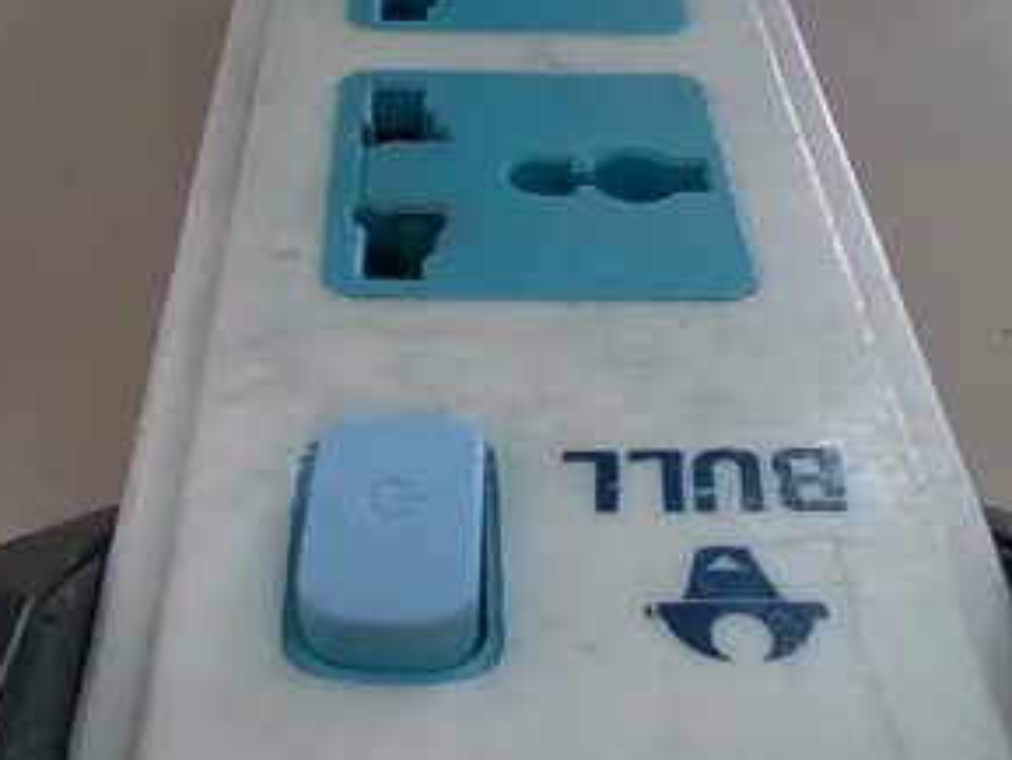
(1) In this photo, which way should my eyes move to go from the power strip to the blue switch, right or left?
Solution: Left.
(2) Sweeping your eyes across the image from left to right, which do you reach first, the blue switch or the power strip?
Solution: The blue switch.
